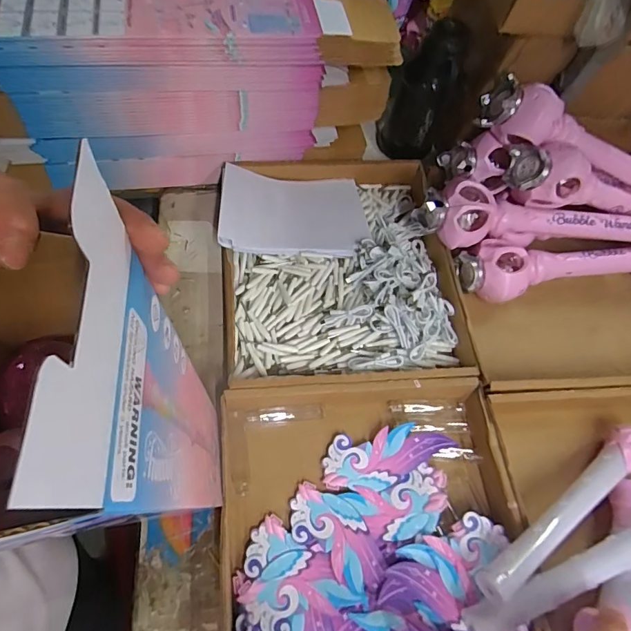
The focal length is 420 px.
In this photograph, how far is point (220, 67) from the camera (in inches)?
20.71

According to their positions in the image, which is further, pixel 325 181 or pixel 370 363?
pixel 325 181

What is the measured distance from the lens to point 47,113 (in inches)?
20.87

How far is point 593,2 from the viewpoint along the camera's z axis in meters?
0.529

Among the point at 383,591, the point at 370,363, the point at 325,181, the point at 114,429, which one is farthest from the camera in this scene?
the point at 325,181

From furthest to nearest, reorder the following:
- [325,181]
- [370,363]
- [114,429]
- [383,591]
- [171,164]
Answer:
[325,181]
[171,164]
[370,363]
[383,591]
[114,429]

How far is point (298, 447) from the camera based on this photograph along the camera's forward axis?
57.0cm

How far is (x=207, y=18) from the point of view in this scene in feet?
1.624

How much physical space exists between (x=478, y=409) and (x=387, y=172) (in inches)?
16.35

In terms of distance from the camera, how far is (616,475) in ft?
1.874

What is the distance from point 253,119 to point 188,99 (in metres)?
0.100

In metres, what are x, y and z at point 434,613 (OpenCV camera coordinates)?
(0.126, 0.323, 0.500)

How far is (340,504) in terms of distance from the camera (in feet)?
1.779

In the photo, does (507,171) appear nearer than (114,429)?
No

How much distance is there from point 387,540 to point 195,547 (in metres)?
0.226

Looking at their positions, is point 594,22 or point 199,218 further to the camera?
point 199,218

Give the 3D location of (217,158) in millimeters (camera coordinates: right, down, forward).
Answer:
(-165, -261, 672)

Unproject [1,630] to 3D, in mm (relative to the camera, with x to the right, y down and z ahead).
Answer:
(-199, 198, 262)

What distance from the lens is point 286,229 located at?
65.7 cm

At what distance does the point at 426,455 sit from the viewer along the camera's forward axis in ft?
1.878

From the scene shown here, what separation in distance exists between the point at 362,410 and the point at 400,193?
15.97 inches

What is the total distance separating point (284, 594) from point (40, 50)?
0.687 meters
